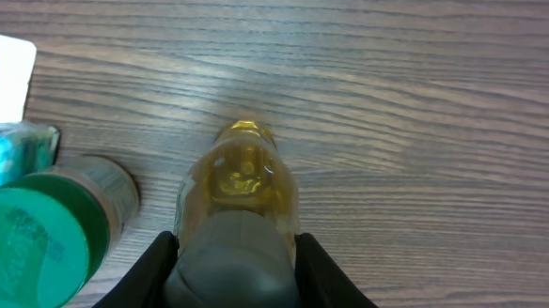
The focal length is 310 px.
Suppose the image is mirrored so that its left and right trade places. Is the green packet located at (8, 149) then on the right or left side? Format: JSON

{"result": "right"}

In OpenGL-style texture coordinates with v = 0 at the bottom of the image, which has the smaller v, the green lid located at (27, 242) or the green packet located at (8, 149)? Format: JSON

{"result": "the green lid"}

